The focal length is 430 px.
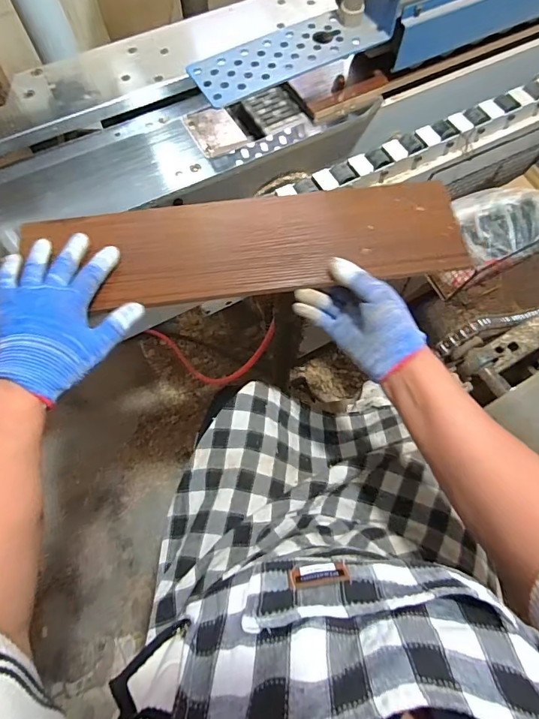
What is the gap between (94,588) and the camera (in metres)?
1.154

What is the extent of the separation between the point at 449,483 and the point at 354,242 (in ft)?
0.842

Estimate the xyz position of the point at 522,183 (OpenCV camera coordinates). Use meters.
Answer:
(0.408, -0.283, 0.695)

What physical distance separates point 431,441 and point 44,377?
1.147ft

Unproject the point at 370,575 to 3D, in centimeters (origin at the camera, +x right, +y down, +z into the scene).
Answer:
(7.3, 15.6, 31.2)

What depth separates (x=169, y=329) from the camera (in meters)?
1.456

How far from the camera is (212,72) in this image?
1.600ft

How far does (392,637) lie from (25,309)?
38.2cm

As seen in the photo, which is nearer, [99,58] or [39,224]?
[39,224]

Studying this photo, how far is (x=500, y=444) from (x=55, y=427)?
4.096ft

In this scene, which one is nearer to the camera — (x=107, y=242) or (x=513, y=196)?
(x=107, y=242)

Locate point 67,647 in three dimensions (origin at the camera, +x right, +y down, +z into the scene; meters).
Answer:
(-0.516, 0.734, 1.101)

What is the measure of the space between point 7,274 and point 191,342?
0.999 metres

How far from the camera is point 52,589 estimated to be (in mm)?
1157

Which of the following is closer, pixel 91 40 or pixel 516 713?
pixel 516 713

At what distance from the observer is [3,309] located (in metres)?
0.393

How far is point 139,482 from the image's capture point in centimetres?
126.3

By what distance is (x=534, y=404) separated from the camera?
62.9cm

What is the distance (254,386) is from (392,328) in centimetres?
28.6

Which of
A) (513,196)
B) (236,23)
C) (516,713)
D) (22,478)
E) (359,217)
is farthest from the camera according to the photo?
(513,196)

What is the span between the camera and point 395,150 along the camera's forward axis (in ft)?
1.716

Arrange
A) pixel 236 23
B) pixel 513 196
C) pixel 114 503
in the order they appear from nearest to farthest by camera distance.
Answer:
1. pixel 236 23
2. pixel 513 196
3. pixel 114 503

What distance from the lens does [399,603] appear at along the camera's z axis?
0.906 feet
